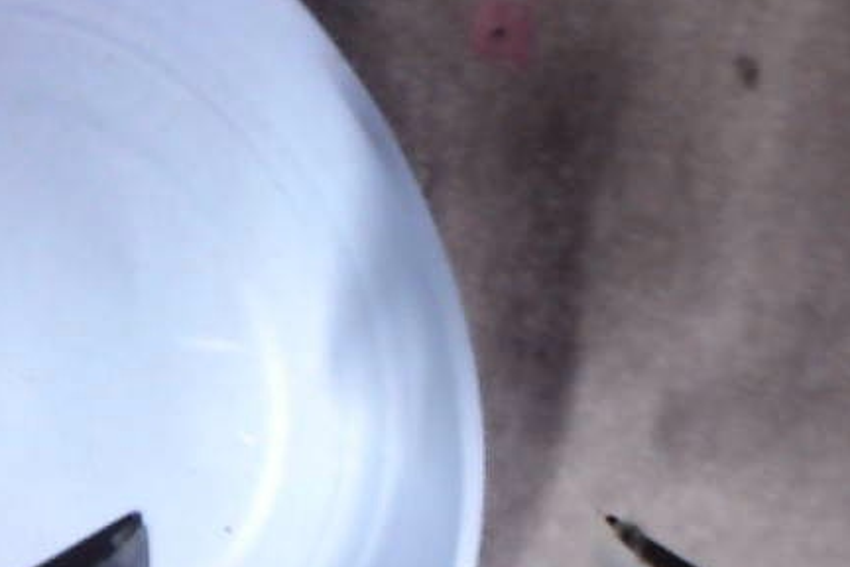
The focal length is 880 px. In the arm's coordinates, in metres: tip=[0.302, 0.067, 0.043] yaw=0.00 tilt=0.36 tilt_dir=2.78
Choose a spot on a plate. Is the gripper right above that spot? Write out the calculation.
Plate: pixel (97, 258)
Going straight down, the gripper lands at: (438, 469)
Error right in the image ≈ -0.072 m
Error up in the image ≈ 0.034 m
Image right, in the arm's axes = (cos(yaw), sin(yaw)) = (cos(0.00), sin(0.00)) = (1.000, 0.000)
Image up, in the arm's axes = (-sin(yaw), cos(yaw)) = (0.000, 1.000)
Move = error right * image right + error up * image up = -0.072 * (1.000, 0.000) + 0.034 * (0.000, 1.000) = (-0.072, 0.034) m
Target = tip + move = (0.302, 0.067) + (-0.072, 0.034) = (0.230, 0.101) m
Length of the move = sqrt((-0.072)^2 + 0.034^2) = 0.080 m
Lined up (within 0.02 m)? 0.080 >= 0.02, so no
